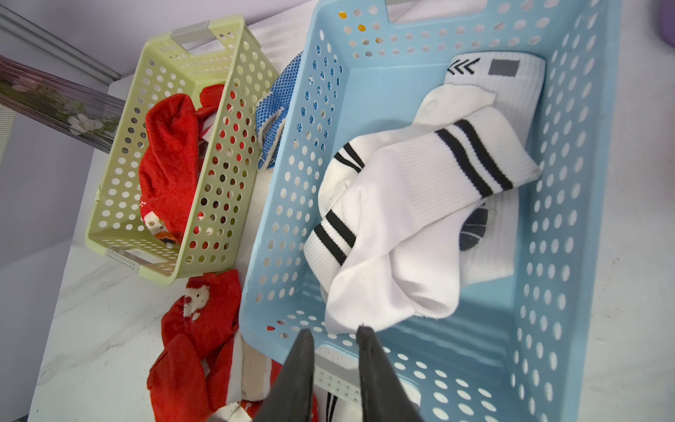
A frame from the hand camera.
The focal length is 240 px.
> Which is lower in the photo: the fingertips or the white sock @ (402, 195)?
In the photo, the fingertips appear lower than the white sock @ (402, 195).
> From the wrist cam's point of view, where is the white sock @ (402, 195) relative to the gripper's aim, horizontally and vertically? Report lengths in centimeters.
Translate 5.1cm right and 1.3cm up.
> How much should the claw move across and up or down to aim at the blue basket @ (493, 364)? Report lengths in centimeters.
Roughly 12.8cm right and 10.3cm down.
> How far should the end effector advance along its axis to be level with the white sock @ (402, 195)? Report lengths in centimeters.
Looks like 10.4cm.
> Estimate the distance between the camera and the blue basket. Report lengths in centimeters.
It's roughly 19.0cm from the lens.
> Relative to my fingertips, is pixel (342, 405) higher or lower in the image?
In the image, pixel (342, 405) appears lower than the fingertips.
